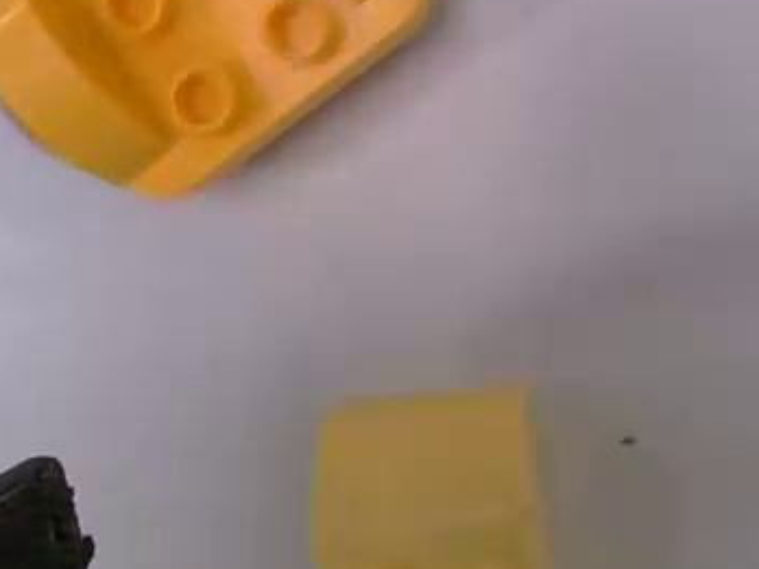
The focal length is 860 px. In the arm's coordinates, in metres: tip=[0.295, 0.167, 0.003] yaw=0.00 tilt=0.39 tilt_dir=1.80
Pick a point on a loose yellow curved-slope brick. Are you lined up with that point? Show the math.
Loose yellow curved-slope brick: pixel (426, 517)
Spot straight below the gripper: (510, 422)
Error right in the image ≈ -0.011 m
Error up in the image ≈ -0.011 m
Image right, in the arm's axes = (cos(yaw), sin(yaw)) = (cos(0.00), sin(0.00)) = (1.000, 0.000)
Image up, in the arm's axes = (-sin(yaw), cos(yaw)) = (0.000, 1.000)
Move = error right × image right + error up × image up = -0.011 × (1.000, 0.000) + (-0.011) × (0.000, 1.000) = (-0.011, -0.011) m
Goal = tip + move = (0.295, 0.167) + (-0.011, -0.011) = (0.284, 0.156) m
Distance to move = √((-0.011)² + (-0.011)²) = 0.016 m
Lined up (within 0.02 m)? 0.016 < 0.02, so yes
